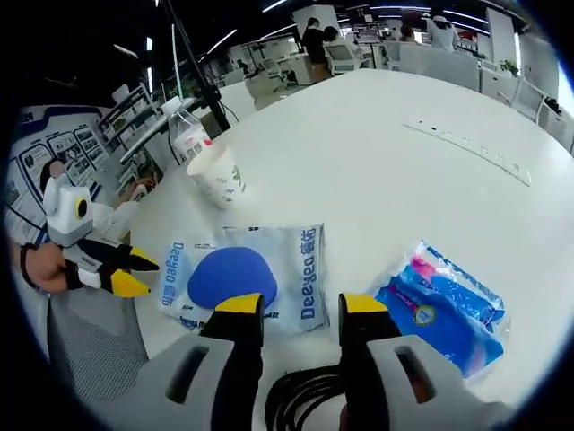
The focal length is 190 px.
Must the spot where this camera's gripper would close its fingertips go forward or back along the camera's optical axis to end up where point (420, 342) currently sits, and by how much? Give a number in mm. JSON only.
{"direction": "back", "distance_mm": 76}

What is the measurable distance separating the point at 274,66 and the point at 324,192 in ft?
15.330

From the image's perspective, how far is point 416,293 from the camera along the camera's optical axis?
0.349ft

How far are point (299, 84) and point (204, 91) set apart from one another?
3.897m

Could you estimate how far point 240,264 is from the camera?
0.186m

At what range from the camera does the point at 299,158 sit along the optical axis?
0.990 ft

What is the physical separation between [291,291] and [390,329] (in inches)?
3.94

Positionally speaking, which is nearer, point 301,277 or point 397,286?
point 397,286

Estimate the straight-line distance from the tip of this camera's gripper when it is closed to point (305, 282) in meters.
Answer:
0.025

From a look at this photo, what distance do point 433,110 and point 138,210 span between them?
0.800 meters

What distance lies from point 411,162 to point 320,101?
1.158 feet

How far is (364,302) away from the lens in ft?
0.315

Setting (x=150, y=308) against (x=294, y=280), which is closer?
(x=294, y=280)

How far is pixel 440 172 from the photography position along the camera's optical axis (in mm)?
202

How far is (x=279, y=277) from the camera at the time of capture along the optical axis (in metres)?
0.169

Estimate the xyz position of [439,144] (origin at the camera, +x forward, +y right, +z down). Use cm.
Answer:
(24.0, 24.4, -11.3)

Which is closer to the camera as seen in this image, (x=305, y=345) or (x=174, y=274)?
(x=305, y=345)

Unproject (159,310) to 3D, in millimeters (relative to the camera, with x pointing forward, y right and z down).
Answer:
(180, -184, 134)

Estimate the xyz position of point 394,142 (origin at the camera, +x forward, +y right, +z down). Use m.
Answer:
(0.268, 0.163, -0.113)

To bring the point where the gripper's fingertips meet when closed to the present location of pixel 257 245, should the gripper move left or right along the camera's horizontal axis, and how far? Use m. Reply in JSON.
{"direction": "left", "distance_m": 0.051}

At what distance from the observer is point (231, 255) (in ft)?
0.643

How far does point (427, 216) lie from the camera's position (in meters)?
0.171

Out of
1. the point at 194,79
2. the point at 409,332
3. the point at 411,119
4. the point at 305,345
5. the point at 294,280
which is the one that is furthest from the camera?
the point at 194,79

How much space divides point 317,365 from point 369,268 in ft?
0.320

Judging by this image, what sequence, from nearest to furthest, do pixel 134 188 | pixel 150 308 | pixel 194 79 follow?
pixel 150 308
pixel 194 79
pixel 134 188

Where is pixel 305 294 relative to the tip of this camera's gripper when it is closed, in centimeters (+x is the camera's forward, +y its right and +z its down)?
(1.8, -0.3, 1.3)

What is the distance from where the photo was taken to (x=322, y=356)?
119 mm
